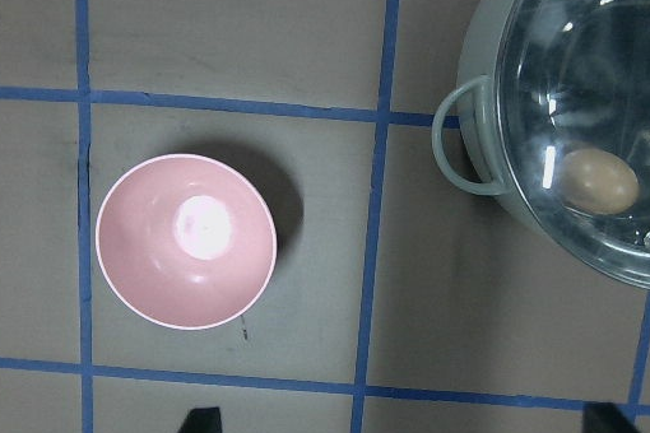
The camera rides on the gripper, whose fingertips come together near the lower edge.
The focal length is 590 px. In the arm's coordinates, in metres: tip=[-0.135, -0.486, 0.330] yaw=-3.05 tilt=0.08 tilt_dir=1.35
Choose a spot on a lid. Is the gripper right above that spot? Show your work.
Lid: at (626, 80)
Going straight down, the gripper lands at: (375, 206)
Error right in the image ≈ 0.175 m
Error up in the image ≈ 0.097 m
Image right, in the arm's axes = (cos(yaw), sin(yaw)) = (cos(-3.05), sin(-3.05)) = (-0.996, -0.091)
Image up, in the arm's axes = (-sin(yaw), cos(yaw)) = (0.091, -0.996)
Move = error right × image right + error up × image up = 0.175 × (-0.996, -0.091) + 0.097 × (0.091, -0.996) = (-0.165, -0.113) m
New position = tip + move = (-0.135, -0.486) + (-0.165, -0.113) = (-0.300, -0.599) m
Distance to move = √((-0.165)² + (-0.113)²) = 0.200 m
Lined up (within 0.02 m)? 0.200 ≥ 0.02, so no
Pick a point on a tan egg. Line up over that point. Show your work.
Tan egg: at (598, 182)
Going straight down, the gripper lands at: (375, 206)
Error right in the image ≈ 0.152 m
Error up in the image ≈ 0.028 m
Image right, in the arm's axes = (cos(yaw), sin(yaw)) = (cos(-3.05), sin(-3.05)) = (-0.996, -0.091)
Image up, in the arm's axes = (-sin(yaw), cos(yaw)) = (0.091, -0.996)
Move = error right × image right + error up × image up = 0.152 × (-0.996, -0.091) + 0.028 × (0.091, -0.996) = (-0.149, -0.042) m
New position = tip + move = (-0.135, -0.486) + (-0.149, -0.042) = (-0.284, -0.528) m
Distance to move = √((-0.149)² + (-0.042)²) = 0.155 m
Lined up already (within 0.02 m)? 0.155 ≥ 0.02, so no
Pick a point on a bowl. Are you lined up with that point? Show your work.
Bowl: at (185, 227)
Going straight down, the gripper lands at: (375, 206)
Error right in the image ≈ -0.155 m
Error up in the image ≈ -0.016 m
Image right, in the arm's axes = (cos(yaw), sin(yaw)) = (cos(-3.05), sin(-3.05)) = (-0.996, -0.091)
Image up, in the arm's axes = (-sin(yaw), cos(yaw)) = (0.091, -0.996)
Move = error right × image right + error up × image up = -0.155 × (-0.996, -0.091) + (-0.016) × (0.091, -0.996) = (0.153, 0.030) m
New position = tip + move = (-0.135, -0.486) + (0.153, 0.030) = (0.018, -0.456) m
Distance to move = √(0.153² + 0.030²) = 0.156 m
Lined up (within 0.02 m)? 0.156 ≥ 0.02, so no
